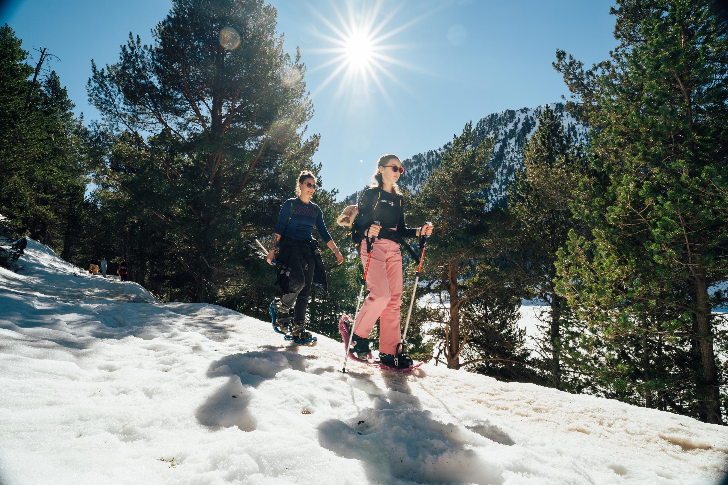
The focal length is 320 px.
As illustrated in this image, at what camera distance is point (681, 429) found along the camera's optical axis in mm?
2455

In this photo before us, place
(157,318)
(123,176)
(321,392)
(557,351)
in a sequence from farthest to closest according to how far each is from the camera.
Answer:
(123,176) → (557,351) → (157,318) → (321,392)

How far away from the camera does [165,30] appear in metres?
11.1

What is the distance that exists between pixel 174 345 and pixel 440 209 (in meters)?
11.6

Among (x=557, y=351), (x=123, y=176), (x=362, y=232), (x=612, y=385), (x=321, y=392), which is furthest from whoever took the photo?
(x=123, y=176)

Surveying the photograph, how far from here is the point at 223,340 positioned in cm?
439

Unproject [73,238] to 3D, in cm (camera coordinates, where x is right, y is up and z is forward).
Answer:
(-2622, 38, 2859)

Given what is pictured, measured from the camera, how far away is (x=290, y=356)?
3799mm

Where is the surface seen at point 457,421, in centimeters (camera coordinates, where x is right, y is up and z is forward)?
(68, -131, 231)

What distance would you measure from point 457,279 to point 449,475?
553 inches

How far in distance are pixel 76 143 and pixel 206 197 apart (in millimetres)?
4982

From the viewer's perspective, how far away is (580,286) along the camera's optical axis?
23.3 ft

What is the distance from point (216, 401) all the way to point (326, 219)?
11.7 m

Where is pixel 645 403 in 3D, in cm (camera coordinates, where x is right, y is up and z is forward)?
(637, -364, 717)

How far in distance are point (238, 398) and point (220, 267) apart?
1003 cm

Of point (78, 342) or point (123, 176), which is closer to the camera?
point (78, 342)

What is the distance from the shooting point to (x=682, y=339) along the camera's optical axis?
663cm

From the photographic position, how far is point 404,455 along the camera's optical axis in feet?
5.68

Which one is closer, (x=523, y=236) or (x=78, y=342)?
(x=78, y=342)

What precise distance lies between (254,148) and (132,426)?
37.7ft

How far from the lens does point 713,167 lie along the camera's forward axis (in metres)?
4.87

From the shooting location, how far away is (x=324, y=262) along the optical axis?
14.7 m

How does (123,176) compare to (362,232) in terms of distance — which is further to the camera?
(123,176)
